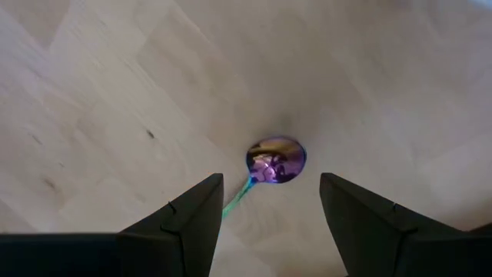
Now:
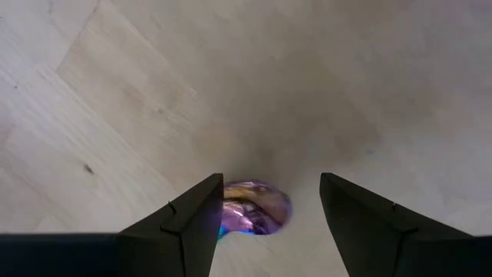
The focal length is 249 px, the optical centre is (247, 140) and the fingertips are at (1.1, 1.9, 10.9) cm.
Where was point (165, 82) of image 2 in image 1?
[216, 67]
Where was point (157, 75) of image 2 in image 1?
[210, 61]
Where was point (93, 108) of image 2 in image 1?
[159, 85]
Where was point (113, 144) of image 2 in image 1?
[172, 114]
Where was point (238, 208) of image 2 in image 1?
[267, 161]
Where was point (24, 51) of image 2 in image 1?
[113, 43]
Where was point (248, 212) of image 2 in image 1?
[274, 162]
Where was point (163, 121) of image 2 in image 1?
[212, 96]
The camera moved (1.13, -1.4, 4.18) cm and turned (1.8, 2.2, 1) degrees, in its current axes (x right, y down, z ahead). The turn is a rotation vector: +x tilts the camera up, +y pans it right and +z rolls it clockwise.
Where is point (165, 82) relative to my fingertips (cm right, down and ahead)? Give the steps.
In image 1: (216, 67)
Lens distortion: small
Without the rotation = (216, 67) rotated by (-1.8, -2.2, -1) degrees = (205, 76)
Parallax in x = 205 - 165 = 40 px
Pixels from centre = 205 - 247 = -42 px
Depth = (focal length × move right - pixels from centre × move ahead) / parallax = (249 × 1.13 - (-42) × 4.18) / 40 = (281.37 - (-175.56)) / 40 = 456.93 / 40 = 11.4 cm
Right of the camera = (x - centre x) × depth / focal length = (165 - 247) × 11.4 / 249 = -3.8 cm
Down from the camera = (y - centre y) × depth / focal length = (82 - 140) × 11.4 / 249 = -2.7 cm
Offset = (right, down, depth) - fingertips = (-3.8, -2.7, 11.4) - (1.1, 1.9, 10.9) = (-4.9, -4.6, 0.5) cm
Between the fingers? no
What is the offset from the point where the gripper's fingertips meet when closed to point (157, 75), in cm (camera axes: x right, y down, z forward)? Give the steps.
In image 1: (210, 61)
Lens distortion: small
Without the rotation = (210, 61) rotated by (-1.8, -2.2, -1) degrees = (199, 70)
Parallax in x = 199 - 157 = 42 px
Pixels from centre = 199 - 247 = -48 px
Depth = (focal length × move right - pixels from centre × move ahead) / parallax = (249 × 1.13 - (-48) × 4.18) / 42 = (281.37 - (-200.64)) / 42 = 482.01 / 42 = 11.5 cm
Right of the camera = (x - centre x) × depth / focal length = (157 - 247) × 11.5 / 249 = -4.2 cm
Down from the camera = (y - centre y) × depth / focal length = (75 - 140) × 11.5 / 249 = -3.0 cm
Offset = (right, down, depth) - fingertips = (-4.2, -3.0, 11.5) - (1.1, 1.9, 10.9) = (-5.3, -4.9, 0.6) cm
Between the fingers? no
